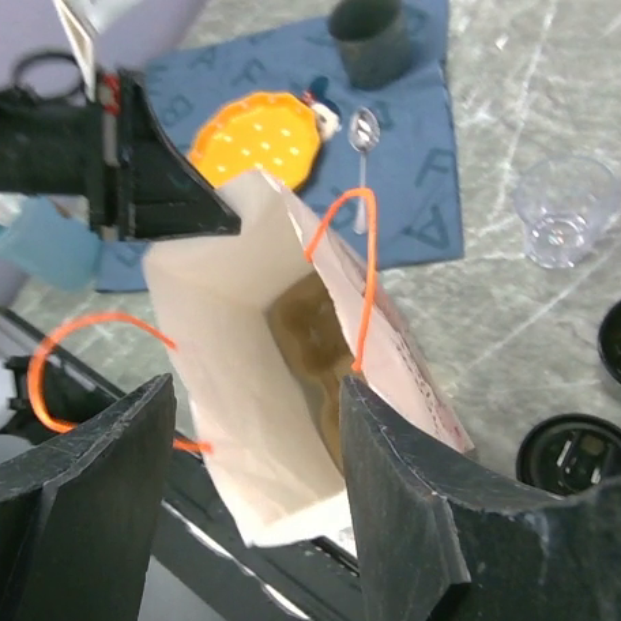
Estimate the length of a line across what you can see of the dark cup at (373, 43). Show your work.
Physical size: about 8.7 cm
Endpoints: (338, 46), (408, 41)
Size in pixels = sqrt((408 - 338)^2 + (46 - 41)^2) = 70 px
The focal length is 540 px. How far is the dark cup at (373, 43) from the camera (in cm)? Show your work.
Distance = focal length * physical size / size in pixels = 540 * 8.7 / 70 = 67.1 cm
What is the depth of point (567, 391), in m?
0.506
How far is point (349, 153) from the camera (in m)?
0.684
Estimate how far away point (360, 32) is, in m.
0.691
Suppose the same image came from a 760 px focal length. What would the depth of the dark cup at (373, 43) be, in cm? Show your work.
Distance = focal length * physical size / size in pixels = 760 * 8.7 / 70 = 94.5 cm
